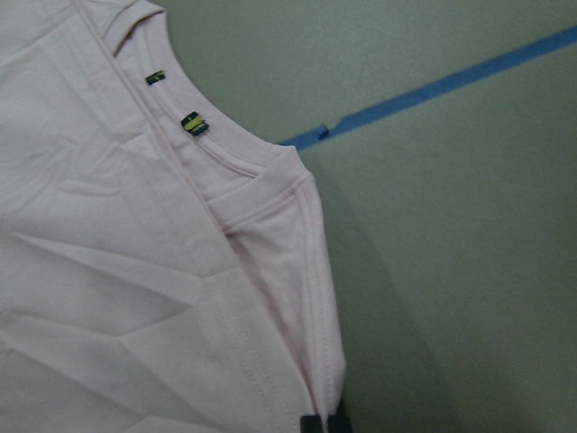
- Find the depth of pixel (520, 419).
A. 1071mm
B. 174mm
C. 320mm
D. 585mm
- B
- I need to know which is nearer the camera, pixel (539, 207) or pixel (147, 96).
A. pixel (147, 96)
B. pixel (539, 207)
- B
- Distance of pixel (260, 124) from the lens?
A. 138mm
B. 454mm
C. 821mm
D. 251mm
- D
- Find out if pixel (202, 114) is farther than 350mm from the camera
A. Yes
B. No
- B
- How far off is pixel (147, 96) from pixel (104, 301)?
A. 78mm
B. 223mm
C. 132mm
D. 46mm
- C
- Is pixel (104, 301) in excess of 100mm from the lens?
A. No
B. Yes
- B
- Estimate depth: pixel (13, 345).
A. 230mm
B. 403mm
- A
